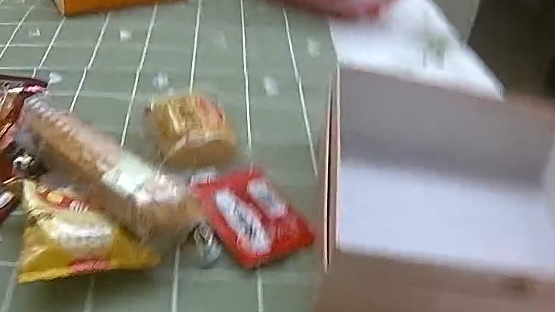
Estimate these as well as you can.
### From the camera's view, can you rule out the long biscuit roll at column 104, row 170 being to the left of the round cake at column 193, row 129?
no

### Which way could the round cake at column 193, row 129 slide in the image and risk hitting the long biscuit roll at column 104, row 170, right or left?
left

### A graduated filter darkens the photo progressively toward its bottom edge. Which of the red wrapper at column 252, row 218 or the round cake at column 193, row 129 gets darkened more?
the red wrapper

